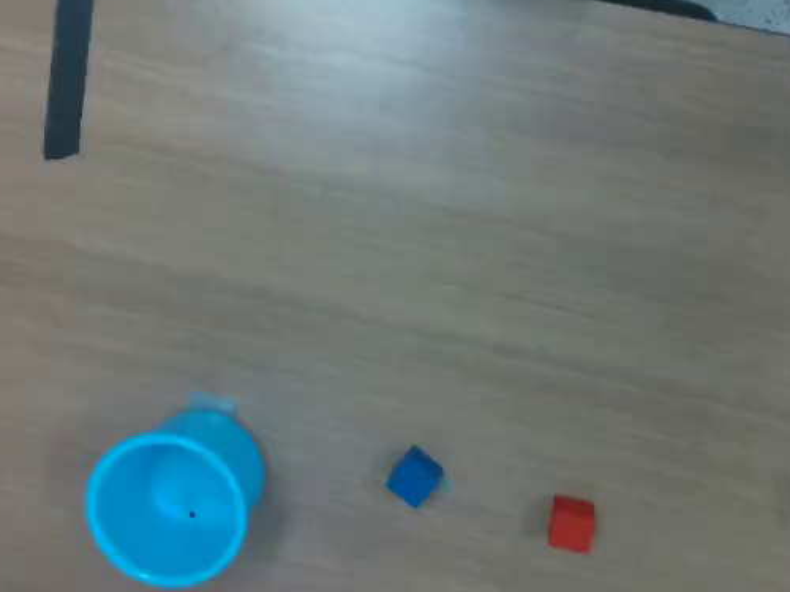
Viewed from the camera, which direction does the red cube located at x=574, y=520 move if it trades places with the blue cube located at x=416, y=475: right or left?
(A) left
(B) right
(A)
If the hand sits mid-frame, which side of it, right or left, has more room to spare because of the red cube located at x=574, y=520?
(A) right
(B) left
(B)
